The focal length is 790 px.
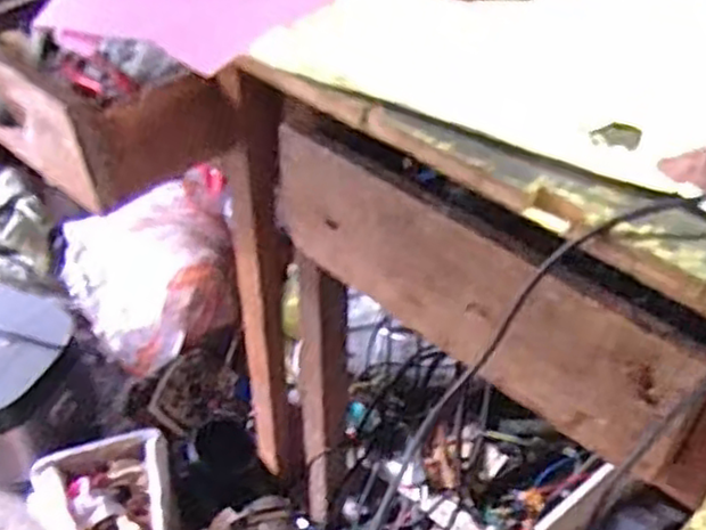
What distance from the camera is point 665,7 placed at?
0.687 m

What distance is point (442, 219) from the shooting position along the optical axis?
2.043ft

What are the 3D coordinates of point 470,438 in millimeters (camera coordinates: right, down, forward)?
(142, 212, 952)

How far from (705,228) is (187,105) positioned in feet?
1.636

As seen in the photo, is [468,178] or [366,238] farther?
[366,238]

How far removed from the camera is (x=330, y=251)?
744 mm

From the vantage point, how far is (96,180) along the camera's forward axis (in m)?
0.771

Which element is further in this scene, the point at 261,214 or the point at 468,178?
the point at 261,214

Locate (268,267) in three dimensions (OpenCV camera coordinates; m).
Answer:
(-0.103, 0.006, 0.959)

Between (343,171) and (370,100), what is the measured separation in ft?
0.343

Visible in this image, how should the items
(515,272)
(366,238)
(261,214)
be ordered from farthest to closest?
(261,214) > (366,238) > (515,272)

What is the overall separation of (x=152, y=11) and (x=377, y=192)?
252 millimetres

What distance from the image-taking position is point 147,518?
107.3 cm

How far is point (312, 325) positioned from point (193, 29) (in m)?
0.339

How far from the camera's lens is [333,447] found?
1045mm

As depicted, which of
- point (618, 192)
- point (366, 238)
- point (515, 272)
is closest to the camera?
point (618, 192)

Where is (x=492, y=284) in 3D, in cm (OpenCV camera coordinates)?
(10.2, 1.7, 59.5)

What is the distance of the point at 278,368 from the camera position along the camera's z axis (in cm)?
106.7

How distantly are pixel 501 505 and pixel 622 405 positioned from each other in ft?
1.240

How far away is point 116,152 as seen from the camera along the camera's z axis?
76.2 centimetres

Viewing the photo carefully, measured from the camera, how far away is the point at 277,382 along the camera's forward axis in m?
1.086

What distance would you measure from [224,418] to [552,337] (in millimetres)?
795
